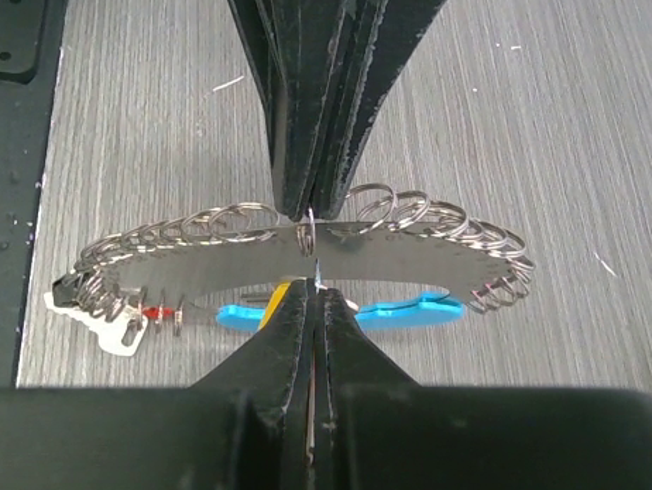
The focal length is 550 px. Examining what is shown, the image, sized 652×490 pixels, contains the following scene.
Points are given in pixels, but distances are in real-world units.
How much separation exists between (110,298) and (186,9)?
226mm

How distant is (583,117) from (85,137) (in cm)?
37.3

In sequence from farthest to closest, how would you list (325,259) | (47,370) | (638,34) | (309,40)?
1. (638,34)
2. (47,370)
3. (325,259)
4. (309,40)

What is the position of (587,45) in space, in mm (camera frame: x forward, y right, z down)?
(477, 229, -174)

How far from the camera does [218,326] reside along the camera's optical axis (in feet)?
0.985

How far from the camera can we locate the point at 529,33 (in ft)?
1.504

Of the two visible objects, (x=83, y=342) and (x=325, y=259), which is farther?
(x=83, y=342)

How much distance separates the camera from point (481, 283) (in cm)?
18.7

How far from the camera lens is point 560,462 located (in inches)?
1.26

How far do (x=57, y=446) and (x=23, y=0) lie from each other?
0.363 m

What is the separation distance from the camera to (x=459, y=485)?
0.031 meters

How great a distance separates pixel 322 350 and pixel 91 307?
0.162 m

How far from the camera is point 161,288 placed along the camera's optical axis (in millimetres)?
200

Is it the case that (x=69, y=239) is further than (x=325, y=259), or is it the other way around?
(x=69, y=239)

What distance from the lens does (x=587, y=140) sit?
438mm

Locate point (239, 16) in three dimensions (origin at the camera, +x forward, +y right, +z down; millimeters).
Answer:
(141, -22, -59)

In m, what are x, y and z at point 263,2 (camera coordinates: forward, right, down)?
(0.125, -0.014, -0.056)

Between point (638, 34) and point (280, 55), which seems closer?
point (280, 55)

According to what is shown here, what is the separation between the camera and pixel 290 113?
0.120 metres

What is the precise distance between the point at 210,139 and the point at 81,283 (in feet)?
0.484

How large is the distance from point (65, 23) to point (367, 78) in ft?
0.949

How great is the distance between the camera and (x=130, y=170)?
31.3cm

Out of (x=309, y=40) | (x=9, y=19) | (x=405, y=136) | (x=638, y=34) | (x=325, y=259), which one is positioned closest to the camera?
(x=309, y=40)
